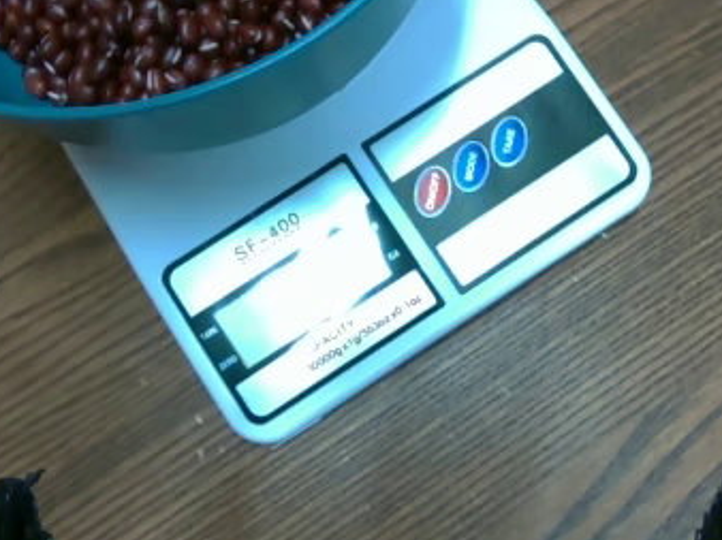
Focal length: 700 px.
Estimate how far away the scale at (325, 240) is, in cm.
21.8
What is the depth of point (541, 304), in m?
0.223
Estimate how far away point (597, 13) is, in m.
0.242
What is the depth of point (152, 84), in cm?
18.3
